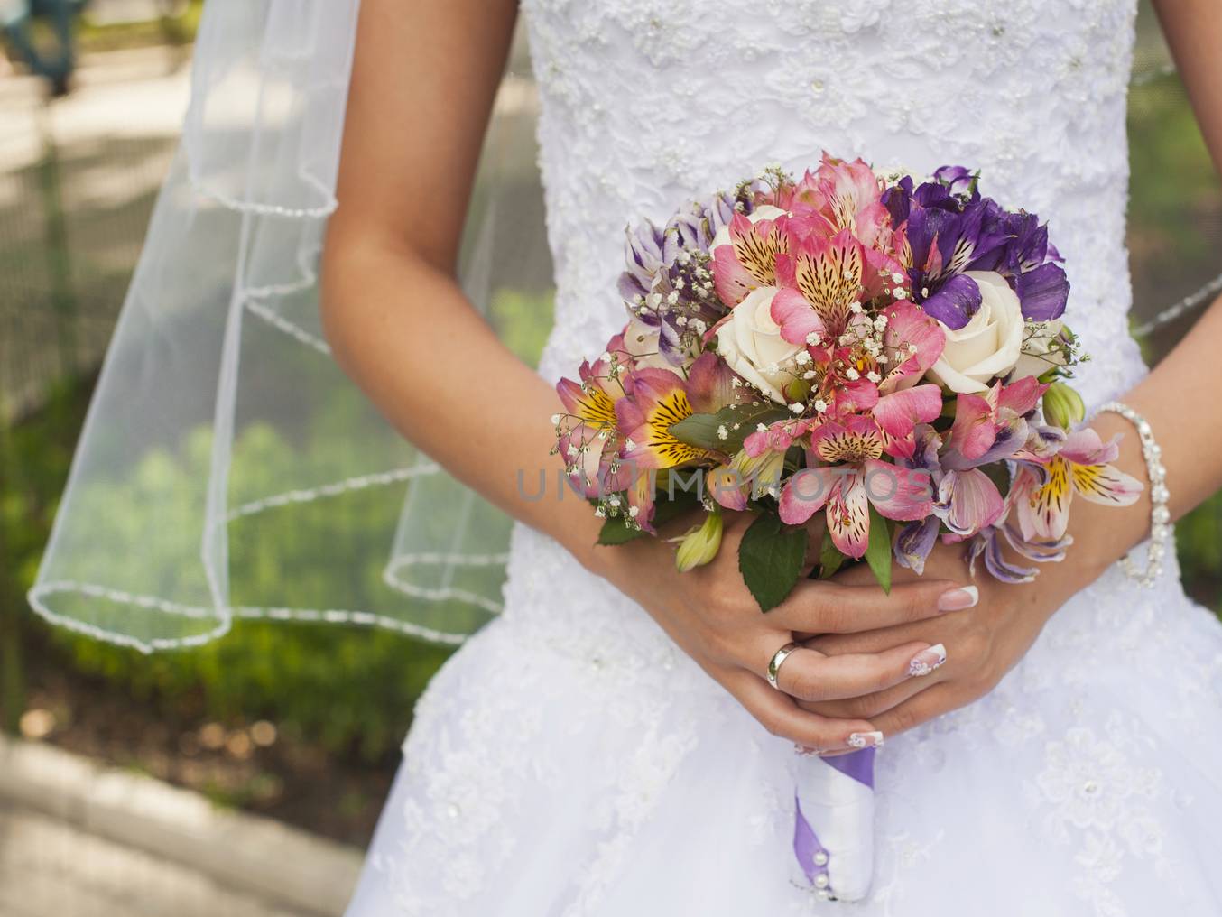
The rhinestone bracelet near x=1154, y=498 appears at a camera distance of 30.4 inches.
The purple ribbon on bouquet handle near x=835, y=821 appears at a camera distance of 28.8 inches.
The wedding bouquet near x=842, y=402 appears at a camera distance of 25.1 inches.
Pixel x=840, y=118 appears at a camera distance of 30.7 inches.
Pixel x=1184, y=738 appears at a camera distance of 31.9 inches.
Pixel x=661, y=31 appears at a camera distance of 30.5 inches.
